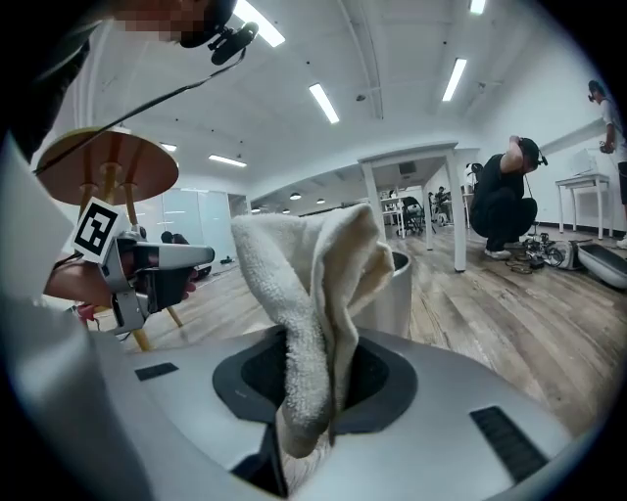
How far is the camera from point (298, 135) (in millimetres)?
3994

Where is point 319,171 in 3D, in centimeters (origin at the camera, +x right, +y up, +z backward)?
(13.5, 248.4, -429.0)

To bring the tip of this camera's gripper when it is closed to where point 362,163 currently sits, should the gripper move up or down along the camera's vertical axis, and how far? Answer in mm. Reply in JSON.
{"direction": "up", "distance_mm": 576}

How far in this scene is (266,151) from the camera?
175.64 inches

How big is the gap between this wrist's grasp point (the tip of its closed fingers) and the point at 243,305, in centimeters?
83.3

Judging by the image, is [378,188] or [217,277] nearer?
[378,188]

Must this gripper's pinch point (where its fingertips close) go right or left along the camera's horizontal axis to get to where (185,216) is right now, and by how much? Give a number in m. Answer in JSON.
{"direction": "left", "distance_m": 3.605}

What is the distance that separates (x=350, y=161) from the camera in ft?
12.695

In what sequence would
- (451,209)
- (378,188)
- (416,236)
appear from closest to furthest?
(378,188)
(416,236)
(451,209)

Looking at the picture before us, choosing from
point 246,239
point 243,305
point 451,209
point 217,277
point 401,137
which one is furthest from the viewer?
point 451,209

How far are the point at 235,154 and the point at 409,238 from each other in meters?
5.453

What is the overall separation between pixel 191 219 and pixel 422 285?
5.053 metres

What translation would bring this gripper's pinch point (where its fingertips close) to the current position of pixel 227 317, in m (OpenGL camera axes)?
(-0.439, -0.286, -0.543)

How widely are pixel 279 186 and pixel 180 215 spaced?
10.794ft

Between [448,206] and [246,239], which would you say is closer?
[246,239]

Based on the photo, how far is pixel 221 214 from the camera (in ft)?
14.333

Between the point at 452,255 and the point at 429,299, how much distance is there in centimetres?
84.0

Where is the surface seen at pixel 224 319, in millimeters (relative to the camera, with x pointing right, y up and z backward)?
(-451, -342, -630)

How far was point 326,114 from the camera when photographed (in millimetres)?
2402

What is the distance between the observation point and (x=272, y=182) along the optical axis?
16.484 ft

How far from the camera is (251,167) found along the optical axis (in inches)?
195.91

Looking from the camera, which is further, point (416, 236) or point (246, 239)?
point (416, 236)

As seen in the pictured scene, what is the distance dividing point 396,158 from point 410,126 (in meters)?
4.310

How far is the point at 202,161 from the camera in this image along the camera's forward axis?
3480 mm

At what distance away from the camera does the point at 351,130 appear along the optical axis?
3619 mm

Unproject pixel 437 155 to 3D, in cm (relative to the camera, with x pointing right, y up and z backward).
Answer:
(67.5, 53.3, -59.2)

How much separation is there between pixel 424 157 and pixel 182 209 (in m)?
5.026
